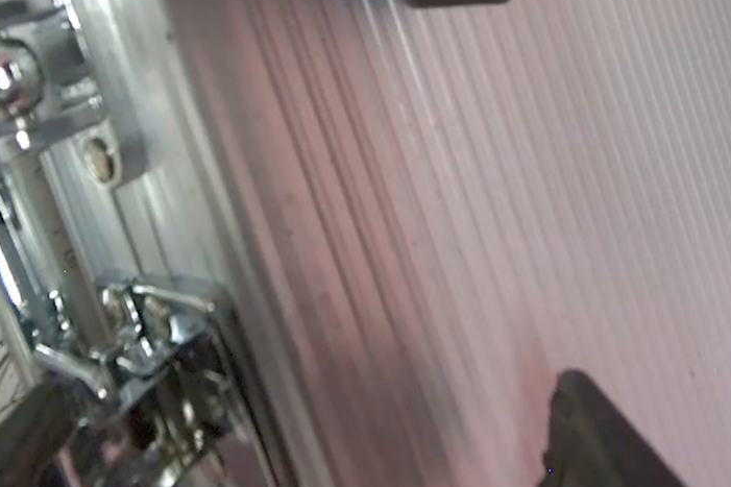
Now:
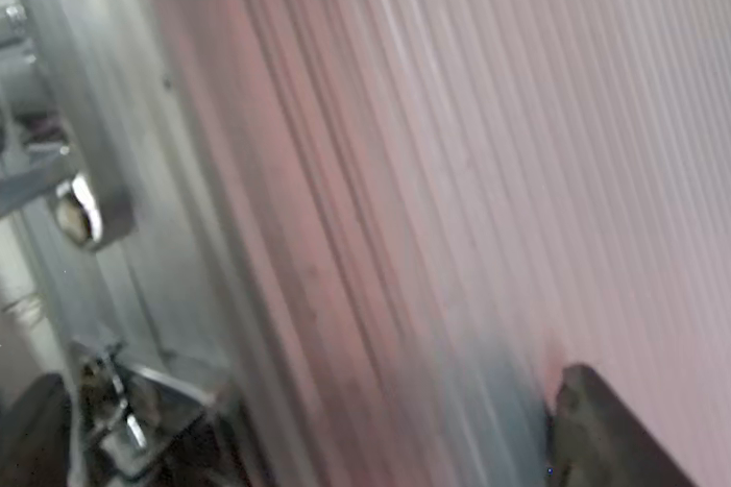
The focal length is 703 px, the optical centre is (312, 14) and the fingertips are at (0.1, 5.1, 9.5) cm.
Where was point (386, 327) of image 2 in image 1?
[355, 250]
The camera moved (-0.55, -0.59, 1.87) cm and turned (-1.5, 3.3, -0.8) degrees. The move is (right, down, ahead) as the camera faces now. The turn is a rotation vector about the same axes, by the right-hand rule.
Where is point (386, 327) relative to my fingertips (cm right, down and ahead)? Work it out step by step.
Same point in image 1: (355, 250)
Lens distortion: small
With the camera's turn undone = (355, 250) rotated by (1.5, -3.3, 0.8) degrees = (311, 230)
Disparity in y = 230 - 327 = -97 px
Pixels from centre = 230 - 14 = 216 px
Depth = (focal length * move down - pixels from centre * move ahead) / disparity = (703 * (-0.59) - 216 * 1.87) / (-97) = (-414.77 - 403.92) / (-97) = -818.69 / (-97) = 8.4 cm
Right of the camera: about 0.9 cm
Down from the camera: about 3.5 cm
From the fingertips = (right, down, depth) - fingertips = (0.9, 3.5, 8.4) - (0.1, 5.1, 9.5) = (0.8, -1.6, -1.1) cm
Between the fingers? no
